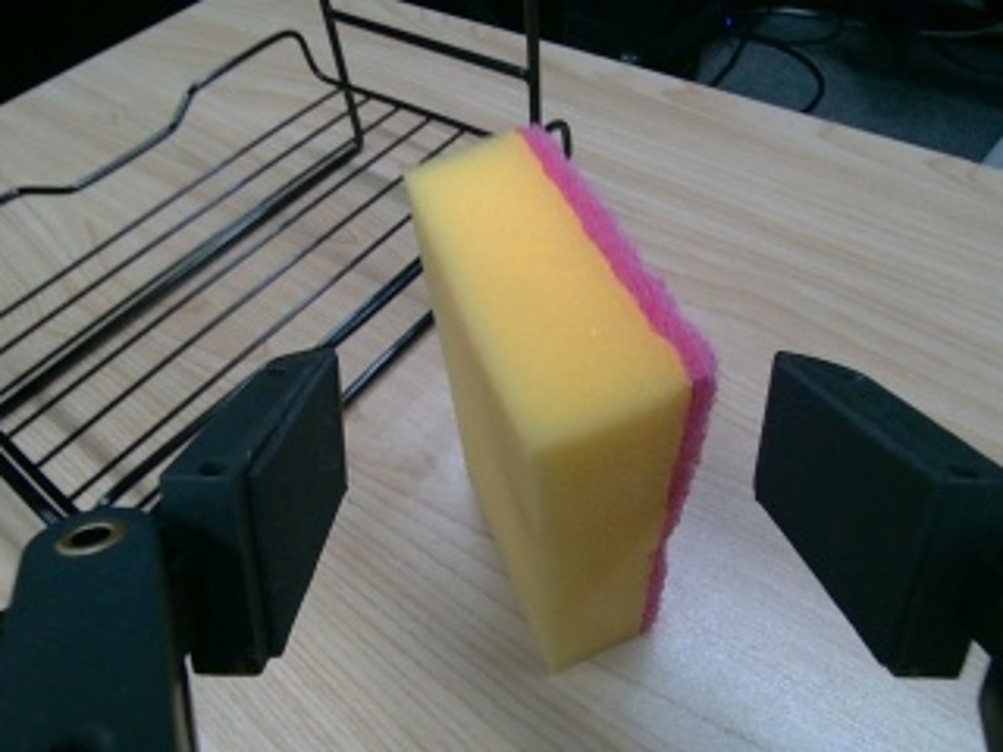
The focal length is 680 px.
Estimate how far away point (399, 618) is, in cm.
18.6
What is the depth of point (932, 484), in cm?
6.9
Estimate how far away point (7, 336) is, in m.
0.271
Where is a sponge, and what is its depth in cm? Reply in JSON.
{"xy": [556, 390], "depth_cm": 9.5}
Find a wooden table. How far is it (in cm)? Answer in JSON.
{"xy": [850, 236], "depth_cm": 26.0}
